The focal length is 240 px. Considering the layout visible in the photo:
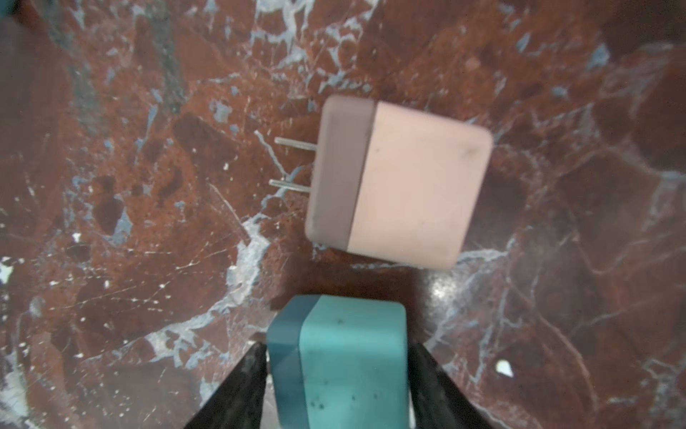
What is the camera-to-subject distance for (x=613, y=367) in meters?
0.09

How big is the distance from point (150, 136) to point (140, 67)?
2.5cm

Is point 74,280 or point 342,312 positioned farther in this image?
point 74,280

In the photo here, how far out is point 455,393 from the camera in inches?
2.65

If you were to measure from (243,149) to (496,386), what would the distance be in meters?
0.14

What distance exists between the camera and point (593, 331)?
0.303ft

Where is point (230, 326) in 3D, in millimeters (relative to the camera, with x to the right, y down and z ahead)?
(-48, 48, 112)

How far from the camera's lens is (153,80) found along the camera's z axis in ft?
0.32

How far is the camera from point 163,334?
0.12 meters

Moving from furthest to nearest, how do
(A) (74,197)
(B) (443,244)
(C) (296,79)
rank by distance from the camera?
(A) (74,197)
(C) (296,79)
(B) (443,244)

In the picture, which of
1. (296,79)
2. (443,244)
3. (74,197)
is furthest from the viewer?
(74,197)

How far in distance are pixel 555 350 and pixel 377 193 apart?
3.84 inches

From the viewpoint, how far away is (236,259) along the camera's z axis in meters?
0.11

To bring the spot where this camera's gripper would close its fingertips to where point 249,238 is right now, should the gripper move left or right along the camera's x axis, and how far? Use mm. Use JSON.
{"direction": "left", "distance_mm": 35}

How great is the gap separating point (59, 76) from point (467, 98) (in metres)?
0.17

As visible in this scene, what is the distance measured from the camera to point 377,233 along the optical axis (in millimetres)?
70

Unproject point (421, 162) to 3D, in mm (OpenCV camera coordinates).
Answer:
(23, -13, 65)

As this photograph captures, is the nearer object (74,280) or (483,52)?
(483,52)

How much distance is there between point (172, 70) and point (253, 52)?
34 millimetres

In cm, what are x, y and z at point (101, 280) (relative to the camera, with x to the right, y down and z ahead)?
(-11.3, 2.9, 11.8)

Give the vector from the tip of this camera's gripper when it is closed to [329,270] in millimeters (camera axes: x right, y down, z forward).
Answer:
(-1, -29, 7)

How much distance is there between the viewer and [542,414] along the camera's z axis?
100mm

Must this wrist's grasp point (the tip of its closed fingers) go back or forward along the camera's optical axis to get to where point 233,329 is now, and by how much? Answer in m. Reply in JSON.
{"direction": "forward", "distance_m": 0.018}

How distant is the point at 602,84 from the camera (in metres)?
0.08

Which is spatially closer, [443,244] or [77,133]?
[443,244]

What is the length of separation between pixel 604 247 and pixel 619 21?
0.07 metres

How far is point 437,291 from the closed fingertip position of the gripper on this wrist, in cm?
4.8
